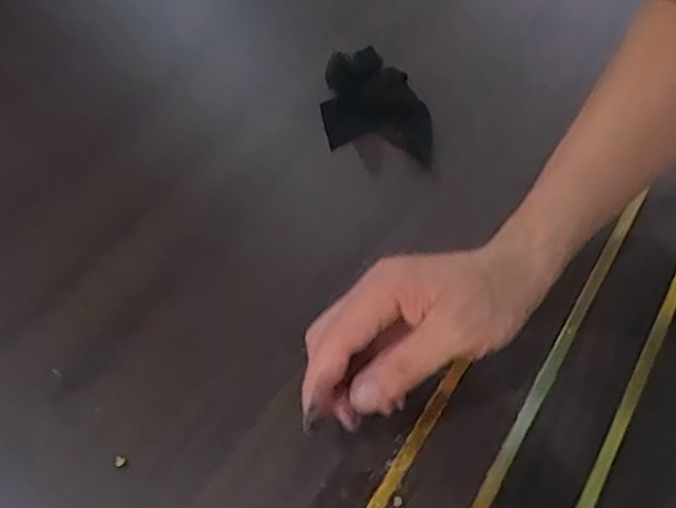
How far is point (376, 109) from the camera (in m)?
0.543
